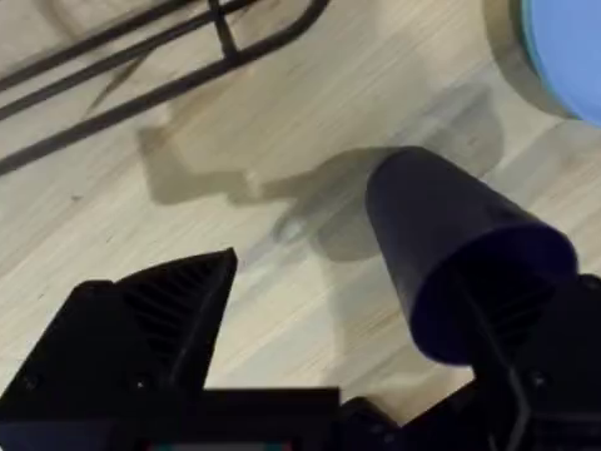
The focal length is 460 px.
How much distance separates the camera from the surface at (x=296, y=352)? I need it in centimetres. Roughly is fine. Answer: 33
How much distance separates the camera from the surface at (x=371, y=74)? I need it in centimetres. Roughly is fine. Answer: 24
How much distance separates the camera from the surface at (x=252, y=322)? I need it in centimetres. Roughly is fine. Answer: 31
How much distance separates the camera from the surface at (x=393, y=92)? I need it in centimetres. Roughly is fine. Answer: 25
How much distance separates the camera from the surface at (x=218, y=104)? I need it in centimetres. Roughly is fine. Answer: 23
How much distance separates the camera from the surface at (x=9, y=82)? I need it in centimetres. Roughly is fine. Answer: 21
